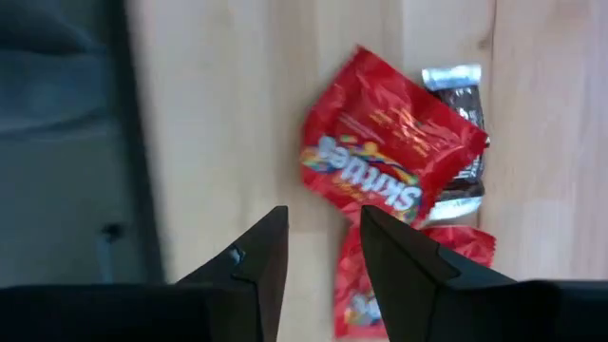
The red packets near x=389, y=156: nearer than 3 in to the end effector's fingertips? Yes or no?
Yes

